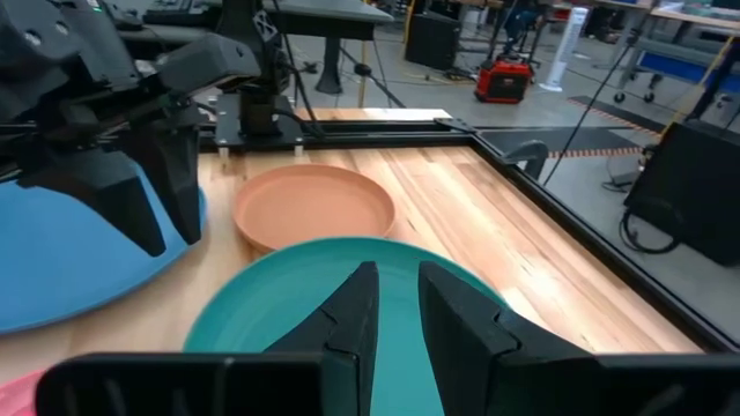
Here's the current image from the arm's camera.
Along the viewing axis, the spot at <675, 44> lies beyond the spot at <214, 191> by 3.05 metres.
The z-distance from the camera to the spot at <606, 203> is 2.25 metres.
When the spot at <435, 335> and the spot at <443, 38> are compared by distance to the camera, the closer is the spot at <435, 335>.
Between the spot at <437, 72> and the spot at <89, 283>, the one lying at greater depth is the spot at <437, 72>.
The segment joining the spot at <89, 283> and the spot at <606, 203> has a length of 2.57 metres.
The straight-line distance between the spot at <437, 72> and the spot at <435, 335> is 4.49 metres.
